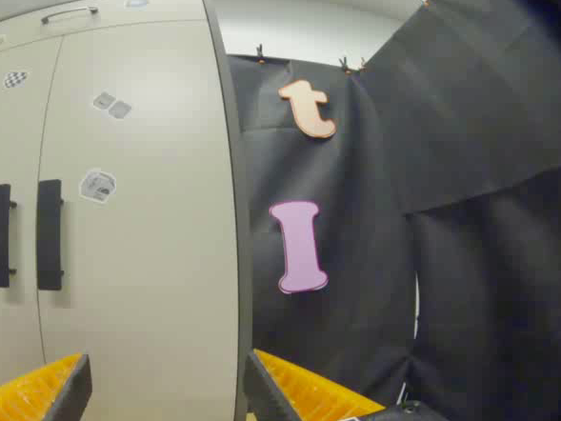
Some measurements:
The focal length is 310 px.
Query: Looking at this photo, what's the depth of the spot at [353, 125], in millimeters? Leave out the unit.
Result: 1122
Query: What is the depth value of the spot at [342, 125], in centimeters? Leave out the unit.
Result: 110.1
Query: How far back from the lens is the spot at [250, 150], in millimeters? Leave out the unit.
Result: 958
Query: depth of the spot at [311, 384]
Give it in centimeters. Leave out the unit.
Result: 10.9
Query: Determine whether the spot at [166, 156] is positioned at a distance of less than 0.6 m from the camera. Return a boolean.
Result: true
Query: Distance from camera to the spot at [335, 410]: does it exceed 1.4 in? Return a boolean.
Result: true
